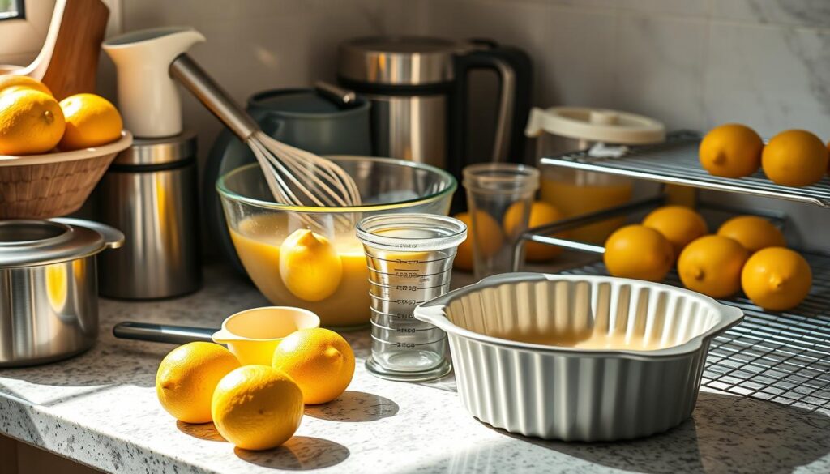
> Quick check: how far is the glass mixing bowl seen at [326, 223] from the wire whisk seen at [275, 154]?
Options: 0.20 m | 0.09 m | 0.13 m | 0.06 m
0.13 m
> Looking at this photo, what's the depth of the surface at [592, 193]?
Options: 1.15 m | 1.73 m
1.73 m
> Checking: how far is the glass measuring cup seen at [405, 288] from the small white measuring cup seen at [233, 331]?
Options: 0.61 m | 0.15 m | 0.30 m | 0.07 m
0.15 m
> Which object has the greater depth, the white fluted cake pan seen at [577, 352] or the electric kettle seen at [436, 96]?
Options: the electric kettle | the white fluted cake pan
the electric kettle
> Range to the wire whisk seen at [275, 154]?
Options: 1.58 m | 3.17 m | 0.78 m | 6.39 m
1.58 m
